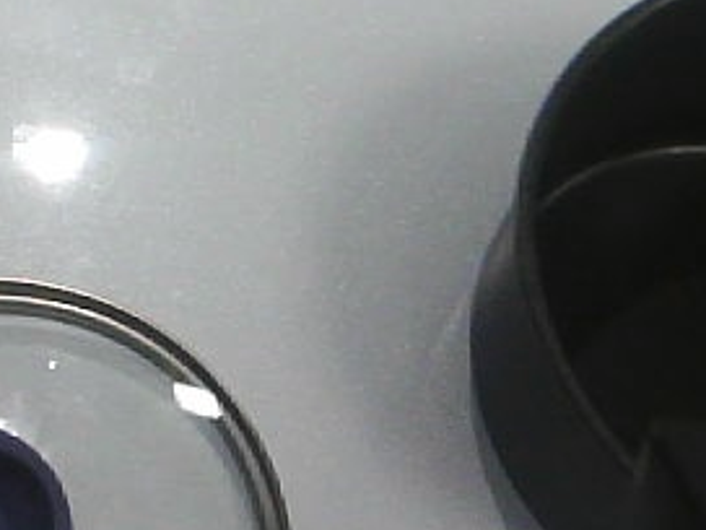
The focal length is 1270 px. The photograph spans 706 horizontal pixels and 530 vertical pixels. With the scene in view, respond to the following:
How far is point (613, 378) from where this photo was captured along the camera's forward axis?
0.38m

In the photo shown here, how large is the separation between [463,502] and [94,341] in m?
0.11

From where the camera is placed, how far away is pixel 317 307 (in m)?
0.38

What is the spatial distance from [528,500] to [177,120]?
0.510 feet

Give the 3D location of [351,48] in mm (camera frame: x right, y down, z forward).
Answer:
(0, -71, 416)

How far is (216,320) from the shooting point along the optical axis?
1.222 feet

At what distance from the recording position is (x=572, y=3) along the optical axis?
0.43 m

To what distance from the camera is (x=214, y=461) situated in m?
0.35

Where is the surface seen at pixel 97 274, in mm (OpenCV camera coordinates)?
(-76, 3, 373)

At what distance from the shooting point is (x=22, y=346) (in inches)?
14.19

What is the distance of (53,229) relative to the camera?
1.238 feet

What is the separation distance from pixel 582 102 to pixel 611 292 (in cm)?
7.4

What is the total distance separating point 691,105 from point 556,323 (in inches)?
3.00

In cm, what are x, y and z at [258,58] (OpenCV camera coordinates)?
(-3.1, -6.7, 41.0)

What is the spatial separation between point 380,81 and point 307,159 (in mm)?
38

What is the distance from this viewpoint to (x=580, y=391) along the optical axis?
287 mm

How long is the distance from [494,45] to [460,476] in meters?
0.14

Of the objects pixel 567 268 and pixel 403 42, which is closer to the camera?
pixel 567 268

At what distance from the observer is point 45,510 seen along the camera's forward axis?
293mm
